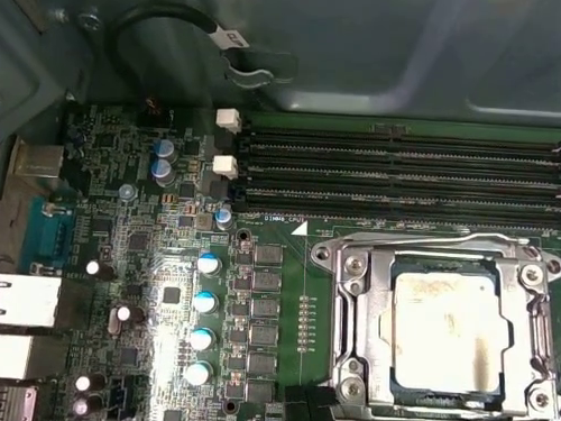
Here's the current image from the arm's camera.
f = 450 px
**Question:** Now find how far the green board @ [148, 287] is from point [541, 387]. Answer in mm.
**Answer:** That's roughly 154 mm.

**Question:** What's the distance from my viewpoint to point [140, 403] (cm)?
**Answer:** 16.3 cm, roughly.

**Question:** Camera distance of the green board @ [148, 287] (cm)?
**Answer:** Close to 17.5 cm.

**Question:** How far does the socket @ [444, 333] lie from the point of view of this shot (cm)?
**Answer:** It's 16.3 cm away.

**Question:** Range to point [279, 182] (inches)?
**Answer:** Point [279, 182] sits about 7.3 in away.

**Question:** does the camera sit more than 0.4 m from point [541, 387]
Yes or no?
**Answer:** No

